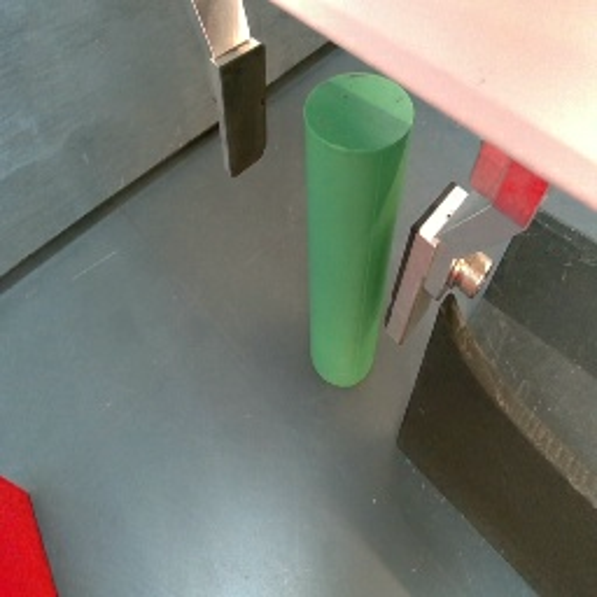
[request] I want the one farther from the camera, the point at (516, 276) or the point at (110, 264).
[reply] The point at (110, 264).
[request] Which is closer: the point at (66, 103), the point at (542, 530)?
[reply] The point at (542, 530).
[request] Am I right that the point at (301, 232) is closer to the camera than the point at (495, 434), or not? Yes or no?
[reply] No.
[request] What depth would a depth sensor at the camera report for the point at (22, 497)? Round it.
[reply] 0.15 m.
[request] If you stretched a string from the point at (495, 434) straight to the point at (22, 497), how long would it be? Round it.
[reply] 0.18 m.
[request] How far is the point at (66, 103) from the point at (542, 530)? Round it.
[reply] 0.29 m.
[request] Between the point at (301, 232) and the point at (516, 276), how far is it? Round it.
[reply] 0.12 m.
